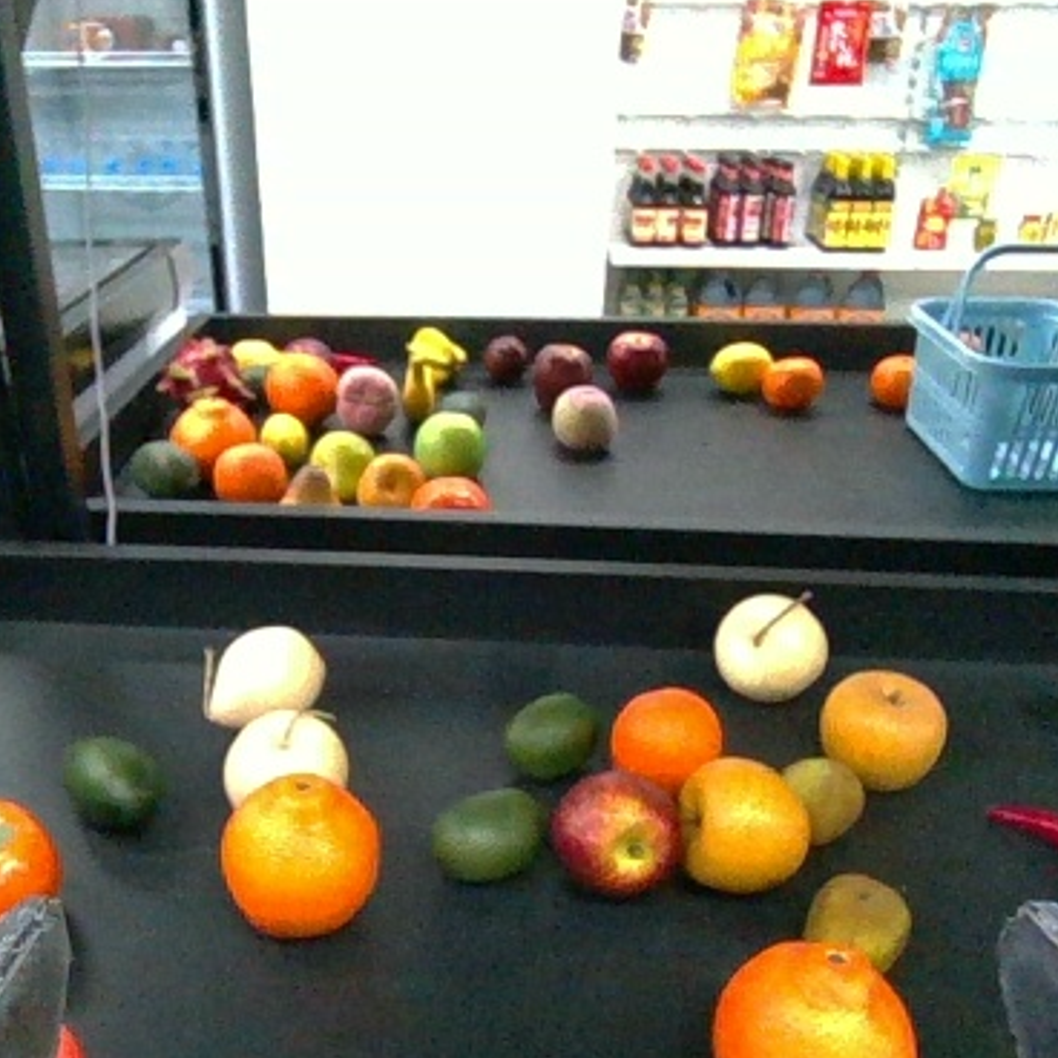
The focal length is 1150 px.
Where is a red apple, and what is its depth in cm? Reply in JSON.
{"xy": [613, 829], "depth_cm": 71.1}
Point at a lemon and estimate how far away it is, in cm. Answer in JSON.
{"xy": [740, 363], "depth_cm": 160.4}
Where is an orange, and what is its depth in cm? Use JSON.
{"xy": [812, 1030], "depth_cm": 55.2}
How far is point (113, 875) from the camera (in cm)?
75.9
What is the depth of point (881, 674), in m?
0.850
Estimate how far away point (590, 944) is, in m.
0.700
